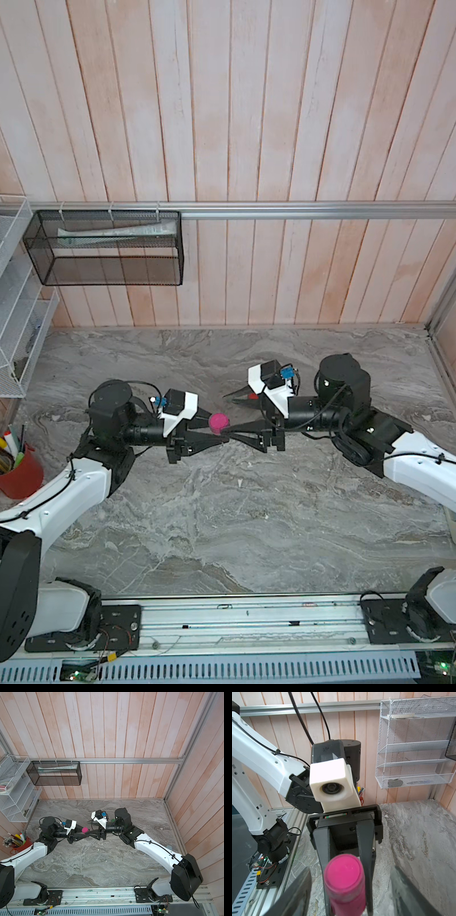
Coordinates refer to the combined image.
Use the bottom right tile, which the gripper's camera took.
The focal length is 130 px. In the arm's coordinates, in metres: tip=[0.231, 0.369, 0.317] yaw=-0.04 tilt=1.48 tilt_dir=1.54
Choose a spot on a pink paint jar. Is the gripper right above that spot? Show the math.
Pink paint jar: at (344, 874)
Going straight down, the gripper lands at: (353, 873)
Offset right in the picture ≈ -0.007 m
Offset up in the picture ≈ -0.003 m
Picture right, in the arm's axes = (cos(yaw), sin(yaw)) = (cos(-0.04), sin(-0.04)) = (0.999, -0.040)
Picture up, in the arm's axes = (-sin(yaw), cos(yaw)) = (0.040, 0.999)
Move = offset right × picture right + offset up × picture up = -0.007 × (0.999, -0.040) + (-0.003) × (0.040, 0.999) = (-0.007, -0.003) m
Goal = tip + move = (0.231, 0.369) + (-0.007, -0.003) = (0.224, 0.366) m
Length of the move = √((-0.007)² + (-0.003)²) = 0.008 m
Lined up (within 0.02 m)? 0.008 < 0.02, so yes
